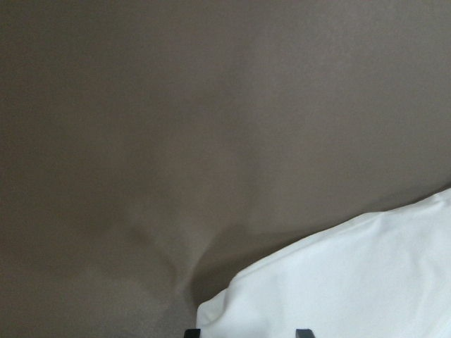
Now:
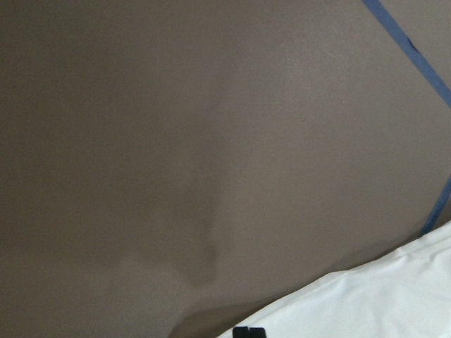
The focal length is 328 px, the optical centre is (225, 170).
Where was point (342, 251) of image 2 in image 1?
[379, 192]
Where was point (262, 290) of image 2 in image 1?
[297, 224]
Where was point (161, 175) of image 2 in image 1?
[200, 94]
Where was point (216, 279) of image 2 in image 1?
[252, 209]
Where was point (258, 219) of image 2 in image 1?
[297, 150]
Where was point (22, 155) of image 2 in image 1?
[59, 60]
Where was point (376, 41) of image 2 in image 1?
out of view
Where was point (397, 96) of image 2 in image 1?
[449, 30]
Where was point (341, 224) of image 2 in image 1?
[380, 164]
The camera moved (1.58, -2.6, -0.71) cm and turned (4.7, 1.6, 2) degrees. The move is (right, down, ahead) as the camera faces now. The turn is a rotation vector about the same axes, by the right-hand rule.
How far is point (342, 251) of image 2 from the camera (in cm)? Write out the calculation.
Same point in image 1: (379, 192)
Lens distortion: small
Corrected for the turn = (379, 192) rotated by (-4.7, -1.6, -2) degrees = (370, 214)
Parallax in y = 214 - 251 = -37 px
Pixels from centre = 214 - 170 = 44 px
Depth = (focal length * move down - pixels from centre * move ahead) / parallax = (328 * (-2.6) - 44 * (-0.71)) / (-37) = (-852.8 - (-31.24)) / (-37) = -821.56 / (-37) = 22.2 cm
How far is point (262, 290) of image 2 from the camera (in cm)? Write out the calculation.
Same point in image 1: (297, 224)
Lens distortion: small
Corrected for the turn = (297, 224) rotated by (-4.7, -1.6, -2) degrees = (291, 249)
Parallax in y = 249 - 290 = -41 px
Pixels from centre = 249 - 170 = 79 px
Depth = (focal length * move down - pixels from centre * move ahead) / parallax = (328 * (-2.6) - 79 * (-0.71)) / (-41) = (-852.8 - (-56.09)) / (-41) = -796.71 / (-41) = 19.4 cm
